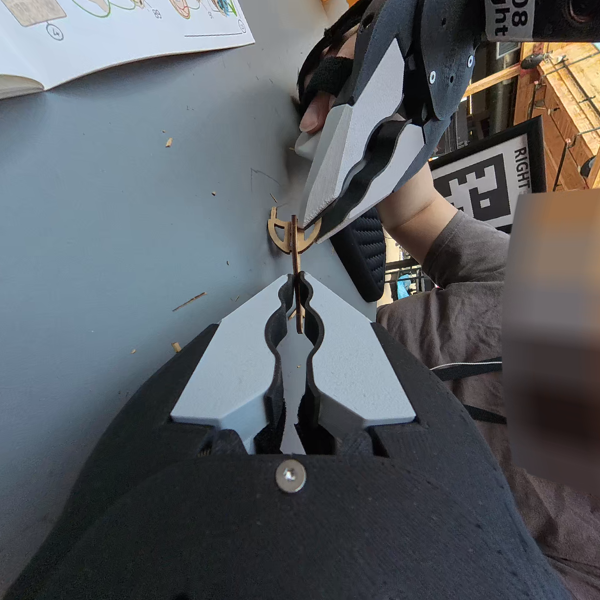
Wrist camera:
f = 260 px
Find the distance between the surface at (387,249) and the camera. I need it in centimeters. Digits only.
220.6

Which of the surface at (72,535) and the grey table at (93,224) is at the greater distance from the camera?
grey table at (93,224)

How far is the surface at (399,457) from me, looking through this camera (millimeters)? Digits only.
57

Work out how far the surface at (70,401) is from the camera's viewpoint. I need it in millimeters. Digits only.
73

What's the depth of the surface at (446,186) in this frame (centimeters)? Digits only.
67.7

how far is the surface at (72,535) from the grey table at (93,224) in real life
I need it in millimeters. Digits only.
80

